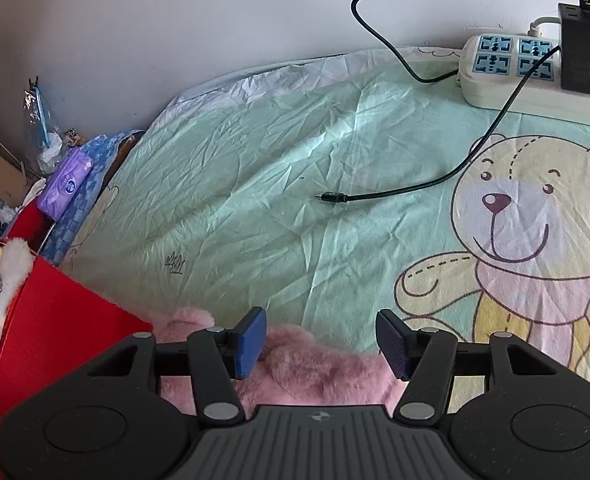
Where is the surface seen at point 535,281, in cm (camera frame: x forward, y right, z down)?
(15.9, 14.0, 2.5)

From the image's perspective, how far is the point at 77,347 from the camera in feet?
0.67

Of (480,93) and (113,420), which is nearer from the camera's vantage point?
(113,420)

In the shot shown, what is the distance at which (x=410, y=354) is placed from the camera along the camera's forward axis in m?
0.09

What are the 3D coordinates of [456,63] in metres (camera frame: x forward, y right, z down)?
(0.281, 0.163, -0.183)

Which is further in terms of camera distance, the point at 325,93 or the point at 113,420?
the point at 325,93

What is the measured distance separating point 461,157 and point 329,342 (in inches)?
6.55

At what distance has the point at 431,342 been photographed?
8.4cm

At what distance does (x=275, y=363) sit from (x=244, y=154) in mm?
245

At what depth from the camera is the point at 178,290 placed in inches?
11.16

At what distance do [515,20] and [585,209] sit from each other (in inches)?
8.86

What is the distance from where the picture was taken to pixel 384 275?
0.21 meters

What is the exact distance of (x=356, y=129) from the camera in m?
0.29

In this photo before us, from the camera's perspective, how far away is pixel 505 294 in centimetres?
16.5

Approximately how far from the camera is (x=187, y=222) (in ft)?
1.07

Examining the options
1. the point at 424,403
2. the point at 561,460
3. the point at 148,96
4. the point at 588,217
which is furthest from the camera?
the point at 148,96

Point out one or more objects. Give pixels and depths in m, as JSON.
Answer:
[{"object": "black charger", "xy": [582, 49], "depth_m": 0.135}, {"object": "purple pack", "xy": [64, 184], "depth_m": 0.562}, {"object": "bear", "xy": [320, 372], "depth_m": 0.152}, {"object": "white power strip", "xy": [544, 72], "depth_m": 0.192}, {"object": "red box", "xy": [60, 314], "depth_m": 0.194}]

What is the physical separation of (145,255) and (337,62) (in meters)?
0.31
